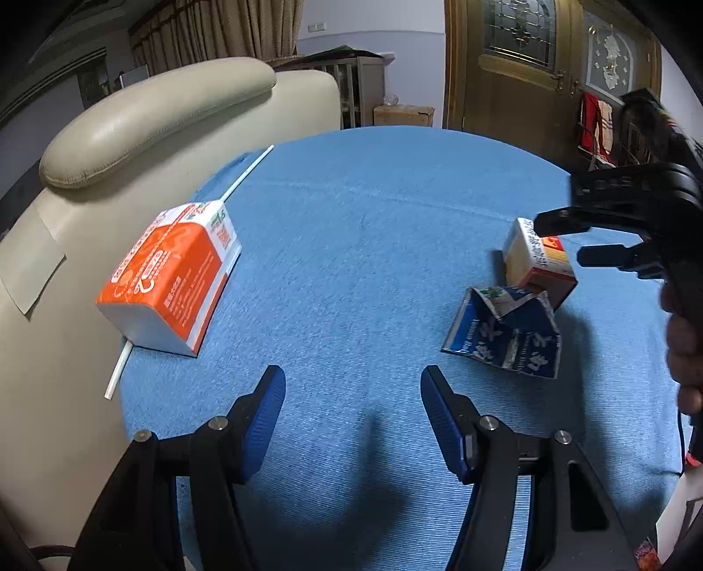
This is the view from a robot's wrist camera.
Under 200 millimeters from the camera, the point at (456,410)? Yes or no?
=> yes
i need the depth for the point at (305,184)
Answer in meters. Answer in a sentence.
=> Along the camera's viewing axis, the point at (305,184) is 0.38 meters out.
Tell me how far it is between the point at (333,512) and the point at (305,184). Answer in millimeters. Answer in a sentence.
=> A straight line from the point at (333,512) to the point at (305,184) would be 397 millimeters long.
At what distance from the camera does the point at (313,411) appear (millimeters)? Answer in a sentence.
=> The point at (313,411) is at a depth of 169 millimeters.
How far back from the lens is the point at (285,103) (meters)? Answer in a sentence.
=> From the viewpoint of this photo, the point at (285,103) is 0.53 meters away.
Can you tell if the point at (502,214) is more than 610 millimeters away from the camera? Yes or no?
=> no
